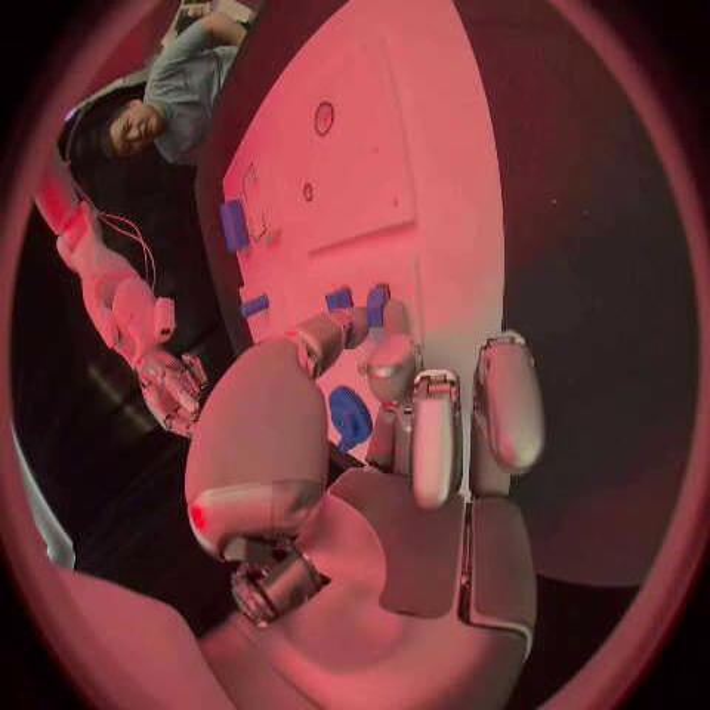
Give me the range from the camera to point (413, 250).
(A) 7.1 cm
(B) 11.6 cm
(C) 19.0 cm
Answer:
B
Please tell me the depth of point (360, 367) as seen from the camera.
(A) 77.1 cm
(B) 18.4 cm
(C) 37.6 cm
Answer:
B
Depth to point (429, 320), please.
(A) 12.6 cm
(B) 49.6 cm
(C) 25.0 cm
(D) 6.4 cm
Answer:
A
the camera and point (250, 179) less than 40 cm apart?
(A) Yes
(B) No
Answer:
A
Distance of point (407, 327) from the lens?
(A) 19.9 cm
(B) 29.9 cm
(C) 13.2 cm
(D) 8.8 cm
Answer:
C
